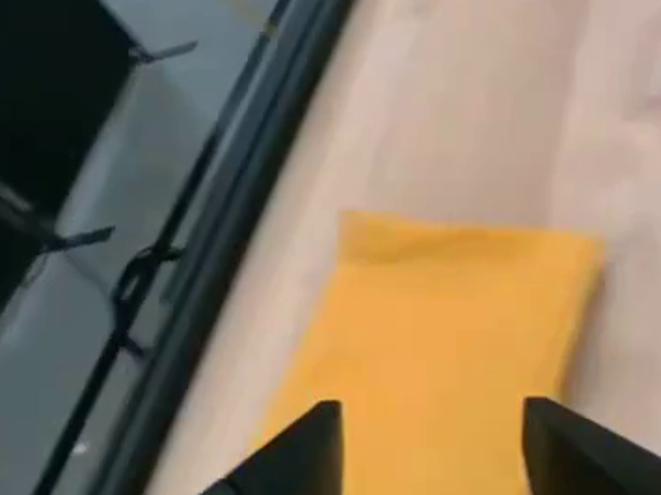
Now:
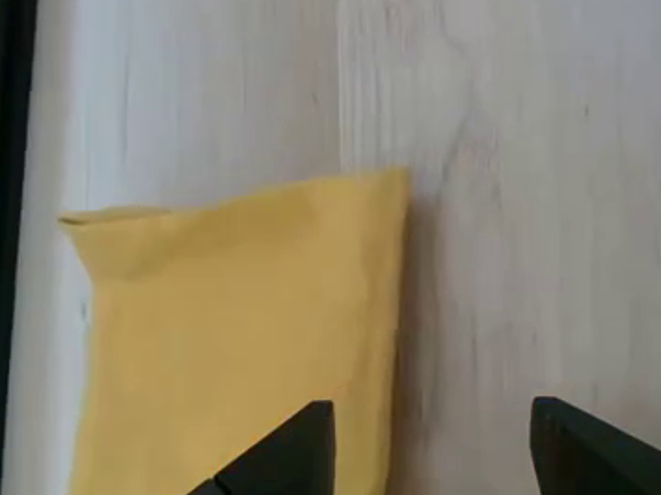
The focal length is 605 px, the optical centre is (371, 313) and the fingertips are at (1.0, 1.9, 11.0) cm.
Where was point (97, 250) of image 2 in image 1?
[357, 238]
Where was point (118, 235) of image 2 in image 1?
[380, 230]
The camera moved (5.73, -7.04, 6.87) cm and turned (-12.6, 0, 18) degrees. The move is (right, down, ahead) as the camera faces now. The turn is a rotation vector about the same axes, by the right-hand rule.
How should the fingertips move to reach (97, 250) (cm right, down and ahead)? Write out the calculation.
Match in image 1: (357, 238)
Lens distortion: small
Corrected for the turn = (357, 238) rotated by (12.6, 0, -18) degrees = (311, 108)
Parallax in x = 311 − 97 = 214 px
Pixels from centre = 311 − 371 = -60 px
Depth = (focal length × move right − pixels from centre × move ahead) / parallax = (605 × 5.73 − (-60) × 6.87) / 214 = (3466.65 − (-412.2)) / 214 = 3878.85 / 214 = 18.1 cm
Right of the camera = (x − centre x) × depth / focal length = (97 − 371) × 18.1 / 605 = -8.2 cm
Down from the camera = (y − centre y) × depth / focal length = (250 − 313) × 18.1 / 605 = -1.9 cm
From the fingertips = (right, down, depth) − fingertips = (-8.2, -1.9, 18.1) − (1.0, 1.9, 11.0) = (-9.2, -3.8, 7.1) cm
If I closed now, would that point be between the fingertips? no
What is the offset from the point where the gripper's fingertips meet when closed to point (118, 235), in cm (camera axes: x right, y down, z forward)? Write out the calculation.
Match in image 1: (380, 230)
Lens distortion: small
Corrected for the turn = (380, 230) rotated by (12.6, 0, -18) degrees = (331, 92)
Parallax in x = 331 − 118 = 213 px
Pixels from centre = 331 − 371 = -40 px
Depth = (focal length × move right − pixels from centre × move ahead) / parallax = (605 × 5.73 − (-40) × 6.87) / 213 = (3466.65 − (-274.8)) / 213 = 3741.45 / 213 = 17.6 cm
Right of the camera = (x − centre x) × depth / focal length = (118 − 371) × 17.6 / 605 = -7.4 cm
Down from the camera = (y − centre y) × depth / focal length = (235 − 313) × 17.6 / 605 = -2.3 cm
From the fingertips = (right, down, depth) − fingertips = (-7.4, -2.3, 17.6) − (1.0, 1.9, 11.0) = (-8.4, -4.2, 6.6) cm
If I closed now, would that point be between the fingertips? no
